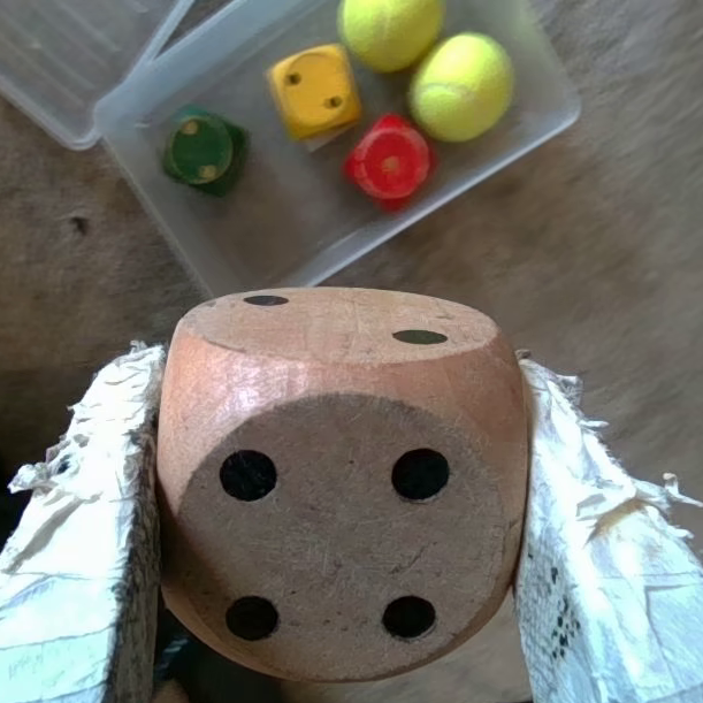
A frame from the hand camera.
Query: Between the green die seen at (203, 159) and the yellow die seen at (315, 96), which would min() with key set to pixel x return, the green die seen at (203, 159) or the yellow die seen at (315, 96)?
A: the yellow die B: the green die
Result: B
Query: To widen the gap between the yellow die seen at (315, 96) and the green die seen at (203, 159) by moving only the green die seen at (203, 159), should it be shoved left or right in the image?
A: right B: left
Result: B
